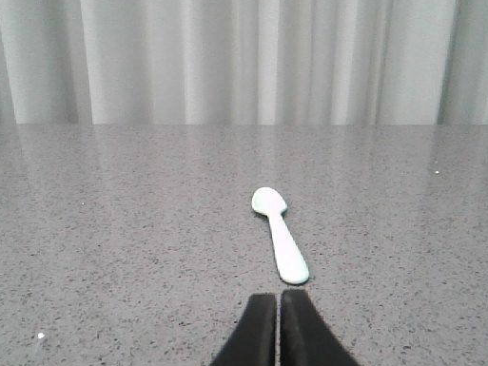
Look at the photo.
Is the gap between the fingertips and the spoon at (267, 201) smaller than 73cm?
Yes.
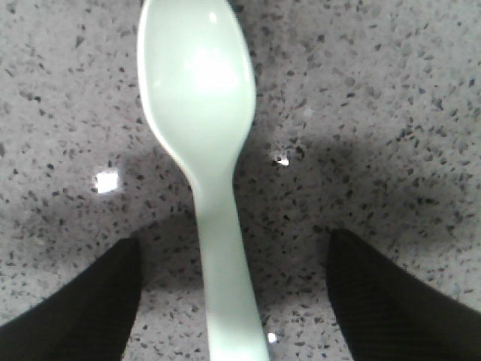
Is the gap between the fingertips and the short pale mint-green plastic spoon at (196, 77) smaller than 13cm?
Yes.
